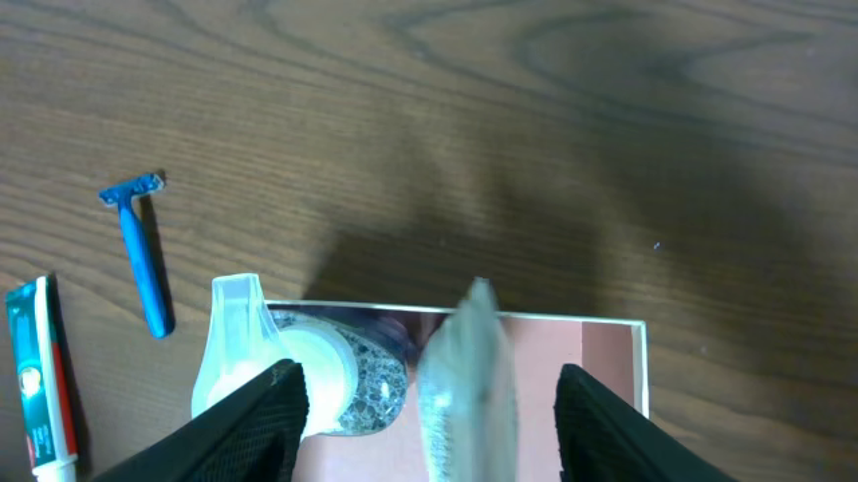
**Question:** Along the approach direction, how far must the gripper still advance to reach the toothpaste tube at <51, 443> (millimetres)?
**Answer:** 120 millimetres

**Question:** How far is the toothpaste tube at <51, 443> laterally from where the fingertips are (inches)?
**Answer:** 9.3 inches left

